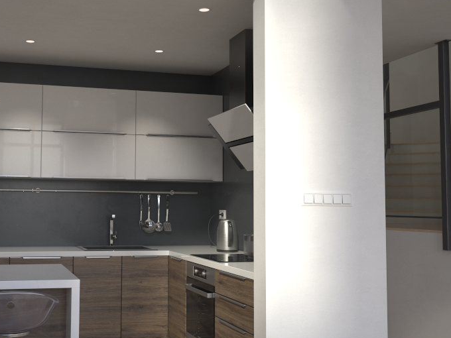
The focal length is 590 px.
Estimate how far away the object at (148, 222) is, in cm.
549.4
